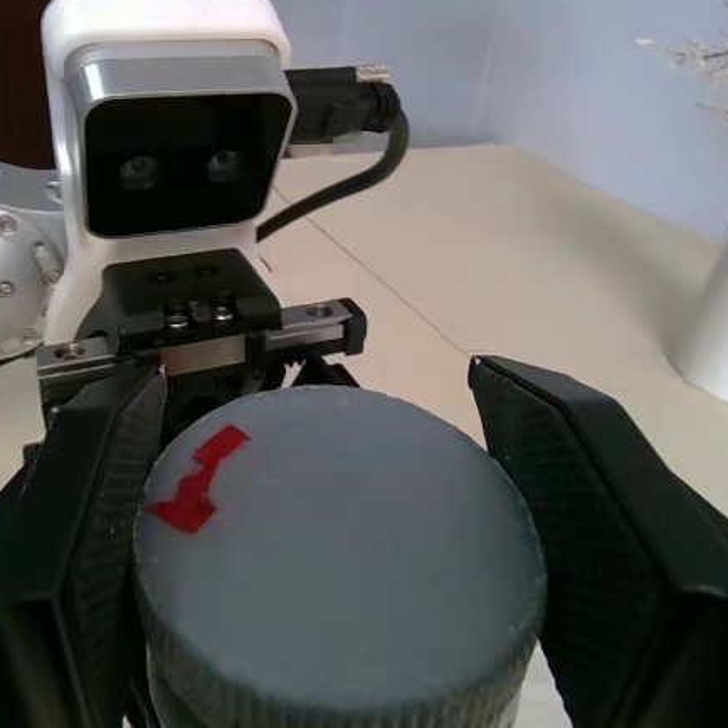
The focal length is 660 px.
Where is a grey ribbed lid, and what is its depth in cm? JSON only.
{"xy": [332, 559], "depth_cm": 7.4}
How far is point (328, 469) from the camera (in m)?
0.085
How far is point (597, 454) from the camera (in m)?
0.069
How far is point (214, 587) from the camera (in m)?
0.071
